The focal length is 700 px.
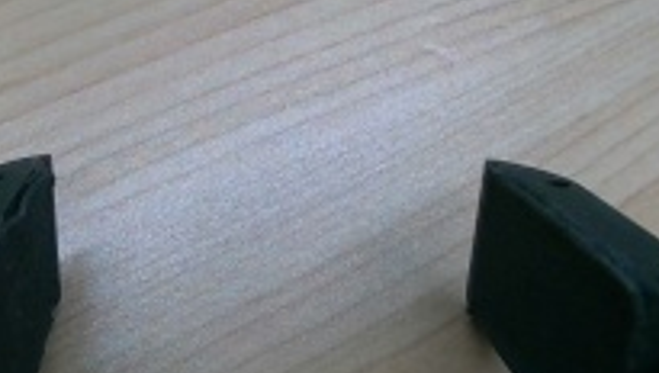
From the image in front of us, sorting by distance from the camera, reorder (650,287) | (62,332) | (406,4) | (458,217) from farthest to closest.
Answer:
1. (406,4)
2. (458,217)
3. (62,332)
4. (650,287)

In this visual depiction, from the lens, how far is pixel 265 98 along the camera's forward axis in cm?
12.5

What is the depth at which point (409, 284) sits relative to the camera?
0.11 meters

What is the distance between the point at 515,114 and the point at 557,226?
56 millimetres

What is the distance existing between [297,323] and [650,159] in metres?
0.07

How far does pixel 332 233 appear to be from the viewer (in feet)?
0.38

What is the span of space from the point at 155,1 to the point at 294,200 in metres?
0.05

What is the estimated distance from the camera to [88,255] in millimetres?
105

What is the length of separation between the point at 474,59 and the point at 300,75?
33 mm

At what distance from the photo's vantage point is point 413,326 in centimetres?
11.0

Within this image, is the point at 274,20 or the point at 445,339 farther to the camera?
the point at 274,20

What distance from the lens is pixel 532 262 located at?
0.278 feet

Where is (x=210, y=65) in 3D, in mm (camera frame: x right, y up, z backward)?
(-22, 22, -127)

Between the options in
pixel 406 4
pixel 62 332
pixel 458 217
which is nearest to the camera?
pixel 62 332

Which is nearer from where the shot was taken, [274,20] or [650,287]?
[650,287]

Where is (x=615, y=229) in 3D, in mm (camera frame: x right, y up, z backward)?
(29, -4, -80)

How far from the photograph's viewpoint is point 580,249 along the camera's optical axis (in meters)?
0.08

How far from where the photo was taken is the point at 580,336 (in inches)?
3.04

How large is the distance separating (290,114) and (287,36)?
18mm

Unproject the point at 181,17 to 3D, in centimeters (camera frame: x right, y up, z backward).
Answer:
(-2.9, 3.3, -13.1)

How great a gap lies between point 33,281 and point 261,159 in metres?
0.05

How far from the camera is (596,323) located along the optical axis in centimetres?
7.5

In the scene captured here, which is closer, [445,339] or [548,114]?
[445,339]
